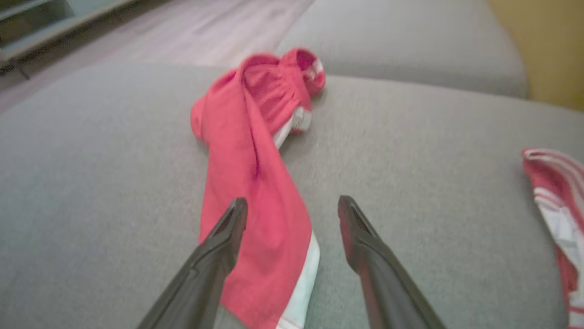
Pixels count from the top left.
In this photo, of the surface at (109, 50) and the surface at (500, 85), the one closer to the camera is the surface at (500, 85).
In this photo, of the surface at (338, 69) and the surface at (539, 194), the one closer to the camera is the surface at (539, 194).
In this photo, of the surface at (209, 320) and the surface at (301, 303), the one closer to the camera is the surface at (209, 320).
